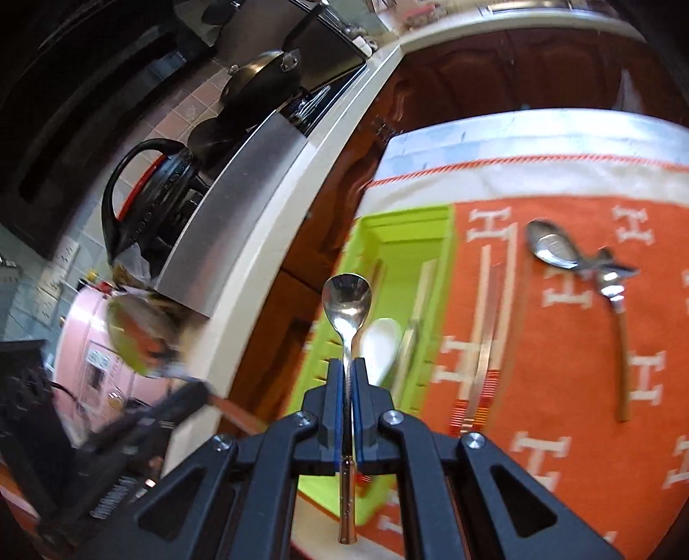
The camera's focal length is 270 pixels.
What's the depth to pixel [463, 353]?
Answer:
approximately 21.0 cm
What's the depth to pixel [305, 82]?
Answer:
approximately 69.9 cm
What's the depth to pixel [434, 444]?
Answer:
approximately 6.7 cm
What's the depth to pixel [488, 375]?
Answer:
approximately 18.7 cm
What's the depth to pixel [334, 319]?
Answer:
approximately 13.9 cm
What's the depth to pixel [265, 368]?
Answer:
approximately 36.4 cm
